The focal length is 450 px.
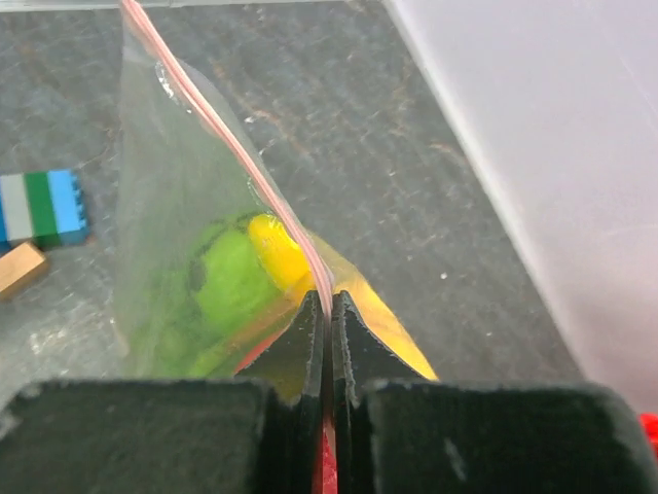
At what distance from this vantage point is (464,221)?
64.0 cm

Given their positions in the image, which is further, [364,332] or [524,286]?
[524,286]

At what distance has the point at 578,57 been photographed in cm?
54.2

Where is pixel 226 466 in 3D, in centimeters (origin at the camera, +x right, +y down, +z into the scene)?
(-0.7, 1.5, 3.0)

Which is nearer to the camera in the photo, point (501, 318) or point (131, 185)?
point (131, 185)

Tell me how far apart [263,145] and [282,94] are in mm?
89

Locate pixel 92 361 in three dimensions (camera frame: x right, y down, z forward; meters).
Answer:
(-0.217, 0.105, 0.408)

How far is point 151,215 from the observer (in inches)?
18.69

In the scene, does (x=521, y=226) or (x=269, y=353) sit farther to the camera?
(x=521, y=226)

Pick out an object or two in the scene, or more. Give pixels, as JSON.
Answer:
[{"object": "zipper", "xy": [209, 113]}]

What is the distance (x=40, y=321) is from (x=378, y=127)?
47.6 cm

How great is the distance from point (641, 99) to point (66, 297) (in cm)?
64.6

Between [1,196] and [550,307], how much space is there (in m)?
0.68

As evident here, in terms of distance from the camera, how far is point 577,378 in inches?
24.54

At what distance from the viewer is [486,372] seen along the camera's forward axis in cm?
56.8

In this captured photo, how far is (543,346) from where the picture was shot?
61.8 centimetres

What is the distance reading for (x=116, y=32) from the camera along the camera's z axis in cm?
53.4

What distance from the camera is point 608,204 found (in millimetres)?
561
